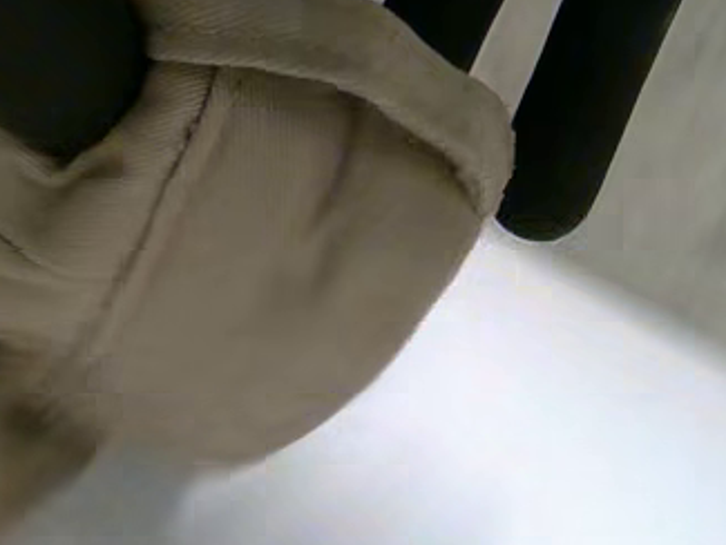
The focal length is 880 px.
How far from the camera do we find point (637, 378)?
49.6 cm

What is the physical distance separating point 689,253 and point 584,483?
298 millimetres

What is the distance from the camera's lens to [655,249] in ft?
2.044

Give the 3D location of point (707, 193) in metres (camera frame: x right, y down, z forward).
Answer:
(0.223, -0.053, 0.602)

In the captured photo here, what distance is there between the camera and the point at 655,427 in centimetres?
44.5

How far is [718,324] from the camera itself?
61.8 centimetres

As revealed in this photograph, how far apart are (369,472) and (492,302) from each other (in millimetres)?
216

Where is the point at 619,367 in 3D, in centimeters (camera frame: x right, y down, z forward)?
(13.8, 5.1, 50.2)

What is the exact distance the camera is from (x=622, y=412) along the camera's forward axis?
1.467 feet

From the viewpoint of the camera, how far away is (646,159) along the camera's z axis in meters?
0.613

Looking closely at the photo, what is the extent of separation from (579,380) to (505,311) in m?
0.061

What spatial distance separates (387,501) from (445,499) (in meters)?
0.026

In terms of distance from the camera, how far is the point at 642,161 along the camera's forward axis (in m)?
0.615

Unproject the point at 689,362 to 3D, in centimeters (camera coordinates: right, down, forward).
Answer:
(19.4, 5.3, 56.0)

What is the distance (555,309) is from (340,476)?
10.93 inches

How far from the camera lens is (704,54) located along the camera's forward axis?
23.03 inches

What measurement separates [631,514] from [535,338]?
13.8cm

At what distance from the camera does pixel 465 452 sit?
0.345 meters
